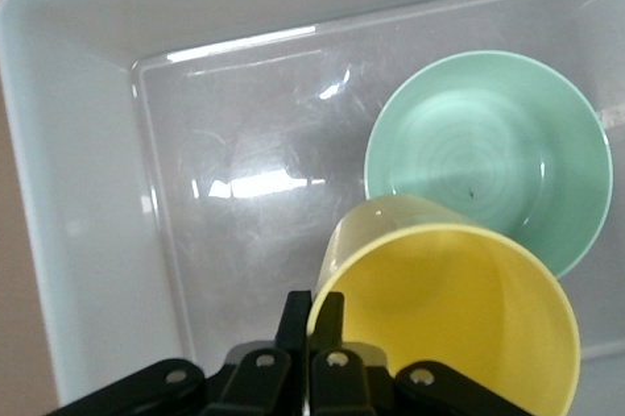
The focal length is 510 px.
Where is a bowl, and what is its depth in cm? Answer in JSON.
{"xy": [487, 157], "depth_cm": 29.4}
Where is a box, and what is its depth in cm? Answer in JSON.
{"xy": [78, 223], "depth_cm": 22.6}
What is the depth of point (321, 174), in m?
0.295
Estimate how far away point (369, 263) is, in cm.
21.6
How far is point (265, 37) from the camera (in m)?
0.297
